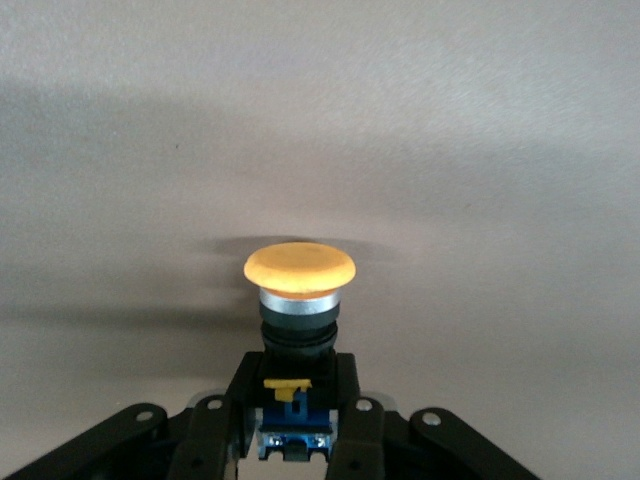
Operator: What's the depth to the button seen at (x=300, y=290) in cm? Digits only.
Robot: 12.3
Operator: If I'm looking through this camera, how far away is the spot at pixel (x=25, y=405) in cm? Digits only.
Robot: 16.9
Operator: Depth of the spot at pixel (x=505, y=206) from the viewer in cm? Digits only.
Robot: 17.0
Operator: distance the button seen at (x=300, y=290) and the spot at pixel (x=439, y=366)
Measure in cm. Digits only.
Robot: 10.6
